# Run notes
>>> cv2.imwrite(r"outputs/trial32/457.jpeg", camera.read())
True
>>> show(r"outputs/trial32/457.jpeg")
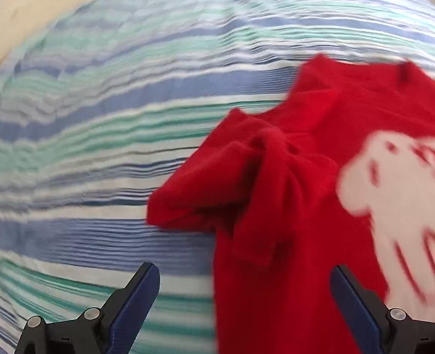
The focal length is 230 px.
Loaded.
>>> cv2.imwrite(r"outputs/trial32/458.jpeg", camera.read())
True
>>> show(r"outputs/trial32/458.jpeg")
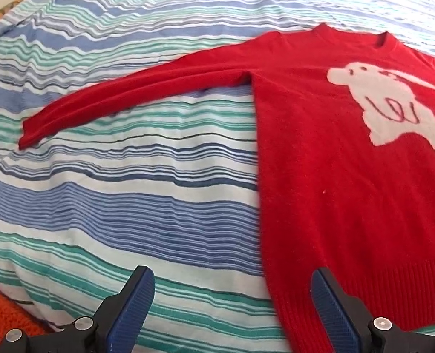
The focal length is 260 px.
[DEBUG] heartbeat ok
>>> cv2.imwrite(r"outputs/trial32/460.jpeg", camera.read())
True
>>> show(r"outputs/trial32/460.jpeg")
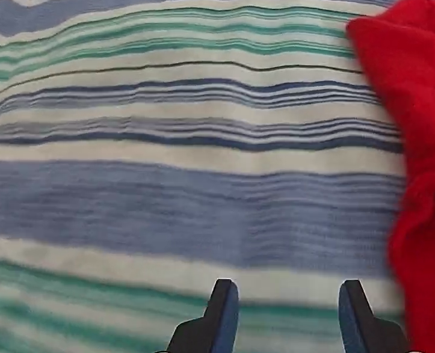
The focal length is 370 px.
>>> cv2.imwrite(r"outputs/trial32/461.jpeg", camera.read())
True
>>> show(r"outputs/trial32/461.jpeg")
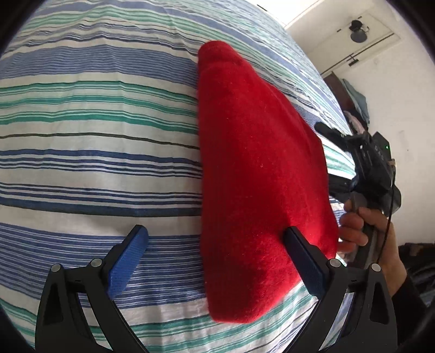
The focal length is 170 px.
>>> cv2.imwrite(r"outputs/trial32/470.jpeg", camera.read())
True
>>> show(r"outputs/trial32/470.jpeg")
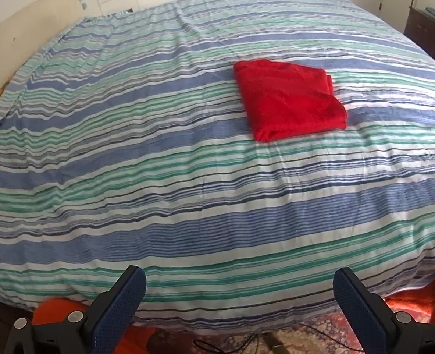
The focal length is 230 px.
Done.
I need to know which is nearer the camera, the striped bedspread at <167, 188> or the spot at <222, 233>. the spot at <222, 233>
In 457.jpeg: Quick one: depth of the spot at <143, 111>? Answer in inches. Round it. 9 in
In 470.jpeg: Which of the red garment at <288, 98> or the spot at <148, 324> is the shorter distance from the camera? the spot at <148, 324>
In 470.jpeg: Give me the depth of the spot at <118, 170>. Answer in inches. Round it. 15 in
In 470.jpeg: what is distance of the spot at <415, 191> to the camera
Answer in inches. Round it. 10 in
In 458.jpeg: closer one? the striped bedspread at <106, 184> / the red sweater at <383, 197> the red sweater
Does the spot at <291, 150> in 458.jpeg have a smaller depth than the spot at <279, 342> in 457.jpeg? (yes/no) no
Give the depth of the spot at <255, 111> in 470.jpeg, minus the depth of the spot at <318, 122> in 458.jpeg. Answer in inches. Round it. 6 in
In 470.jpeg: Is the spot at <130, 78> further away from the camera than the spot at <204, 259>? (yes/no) yes
